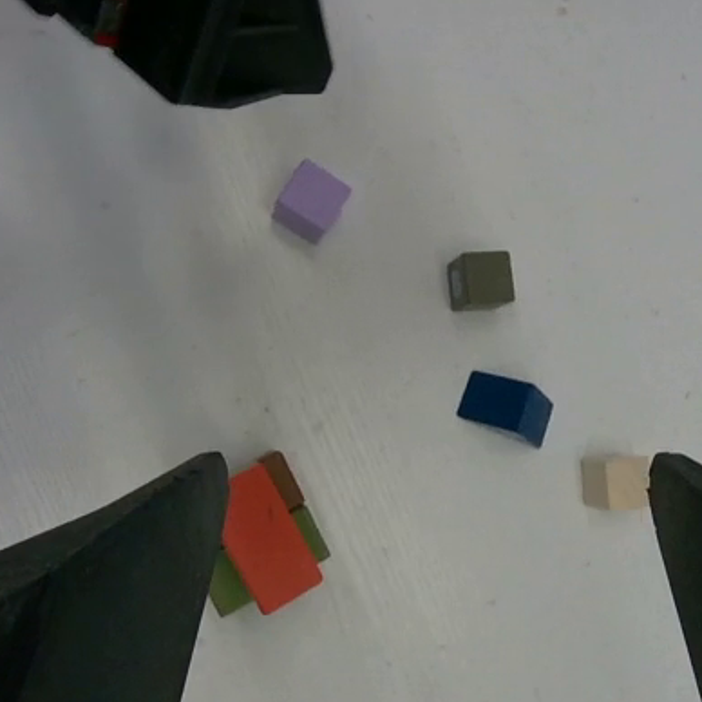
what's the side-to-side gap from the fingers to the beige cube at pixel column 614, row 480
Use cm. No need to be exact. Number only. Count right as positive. 10
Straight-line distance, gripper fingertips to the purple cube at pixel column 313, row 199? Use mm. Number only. 260
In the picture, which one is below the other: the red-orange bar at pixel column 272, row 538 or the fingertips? the red-orange bar at pixel column 272, row 538
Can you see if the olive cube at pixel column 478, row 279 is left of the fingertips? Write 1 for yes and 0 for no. 0
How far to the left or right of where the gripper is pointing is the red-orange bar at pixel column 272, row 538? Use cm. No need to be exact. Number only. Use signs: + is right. -8
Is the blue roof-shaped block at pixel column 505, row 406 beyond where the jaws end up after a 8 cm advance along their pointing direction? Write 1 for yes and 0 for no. 1
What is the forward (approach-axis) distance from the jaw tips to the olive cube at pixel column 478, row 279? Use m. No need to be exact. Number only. 0.21
